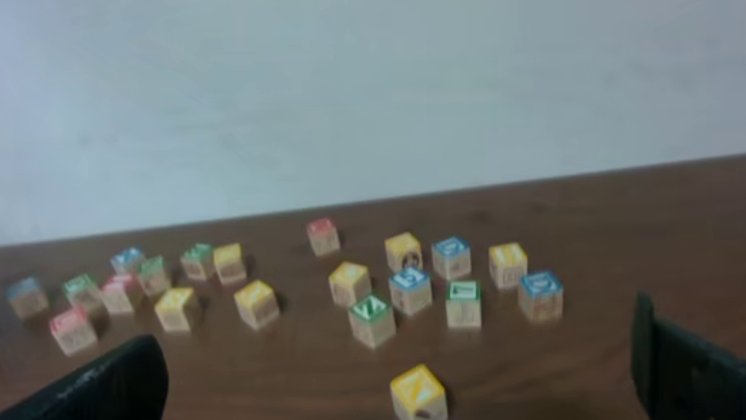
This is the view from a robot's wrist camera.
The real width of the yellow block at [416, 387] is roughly three centimetres.
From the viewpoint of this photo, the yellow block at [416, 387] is thirty-four centimetres away.
